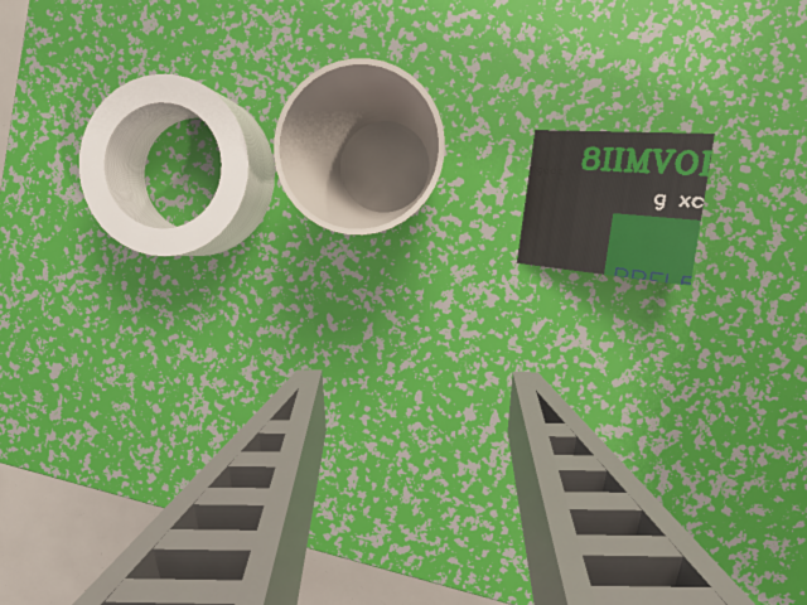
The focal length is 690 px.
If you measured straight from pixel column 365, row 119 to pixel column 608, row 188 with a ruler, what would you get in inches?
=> about 6.1 in
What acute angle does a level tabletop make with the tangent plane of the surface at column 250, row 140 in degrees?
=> about 89°
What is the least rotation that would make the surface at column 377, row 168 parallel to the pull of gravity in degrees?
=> about 90°
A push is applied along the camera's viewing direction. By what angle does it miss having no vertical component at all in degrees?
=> about 81°
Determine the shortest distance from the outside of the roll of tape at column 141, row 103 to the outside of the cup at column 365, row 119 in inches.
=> about 1.3 in
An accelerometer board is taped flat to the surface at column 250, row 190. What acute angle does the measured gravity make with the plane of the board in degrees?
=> about 2°
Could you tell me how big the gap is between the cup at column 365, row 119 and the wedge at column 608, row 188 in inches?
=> about 2.3 in
